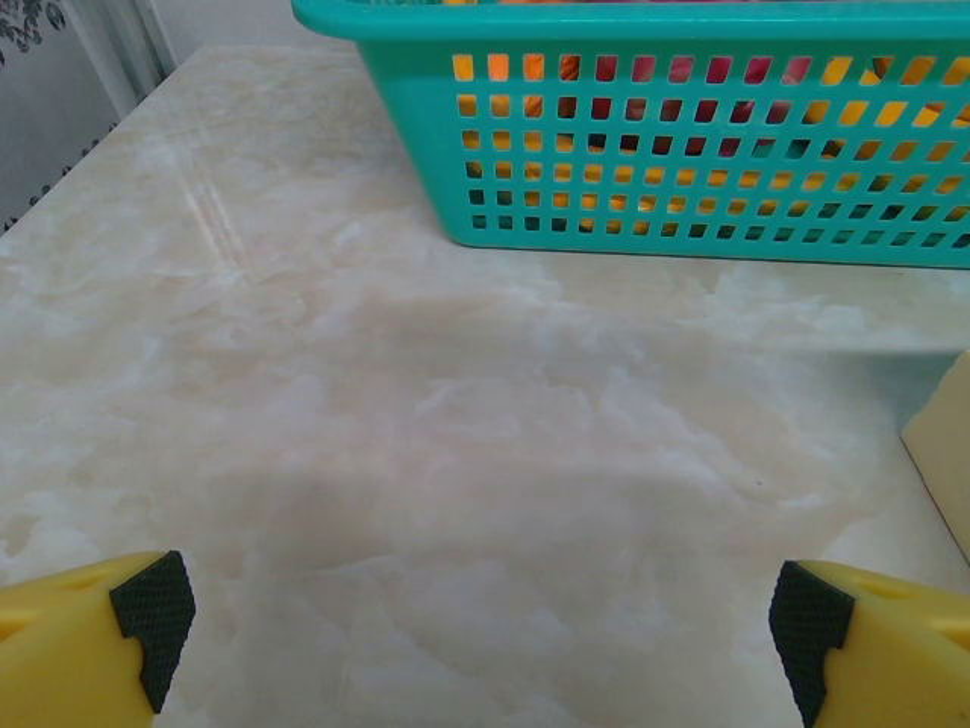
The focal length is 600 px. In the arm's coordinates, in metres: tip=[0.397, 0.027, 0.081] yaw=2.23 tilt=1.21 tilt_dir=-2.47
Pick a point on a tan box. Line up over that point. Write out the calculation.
Tan box: at (937, 433)
Going straight down, the gripper lands at: (483, 703)
Offset right in the picture ≈ 0.131 m
Offset up in the picture ≈ 0.064 m
Picture right, in the arm's axes = (cos(yaw), sin(yaw)) = (cos(2.23), sin(2.23)) = (-0.612, 0.790)
Picture up, in the arm's axes = (-sin(yaw), cos(yaw)) = (-0.790, -0.612)
Move = offset right * picture right + offset up * picture up = 0.131 * (-0.612, 0.790) + 0.064 * (-0.790, -0.612) = (-0.131, 0.064) m
New position = tip + move = (0.397, 0.027) + (-0.131, 0.064) = (0.266, 0.091) m
Length of the move = sqrt((-0.131)^2 + 0.064^2) = 0.146 m
Lined up before moving (within 0.02 m)? 0.146 >= 0.02, so no
